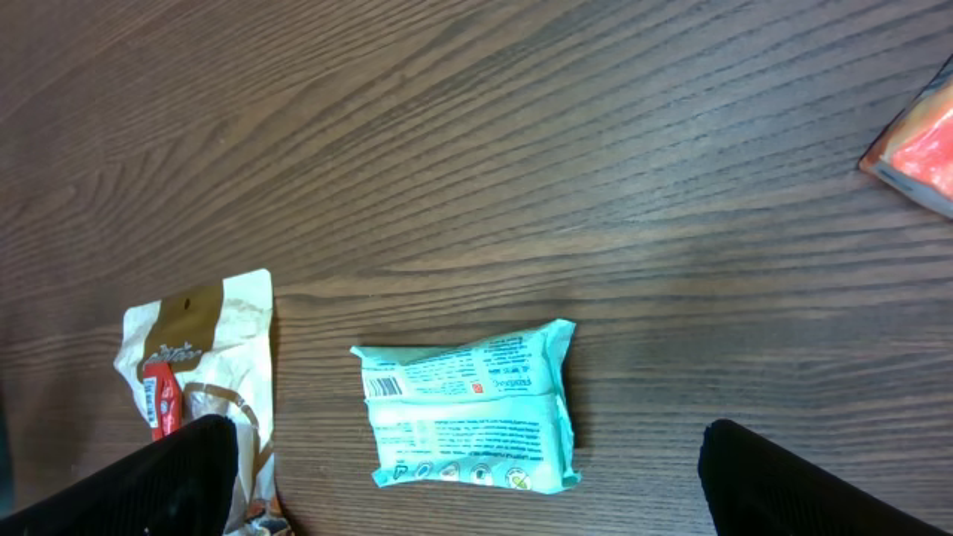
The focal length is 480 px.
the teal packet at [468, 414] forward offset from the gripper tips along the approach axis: 11.2 centimeters.
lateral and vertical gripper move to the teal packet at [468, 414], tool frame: Left: 0.3 centimeters / down: 9.2 centimeters.
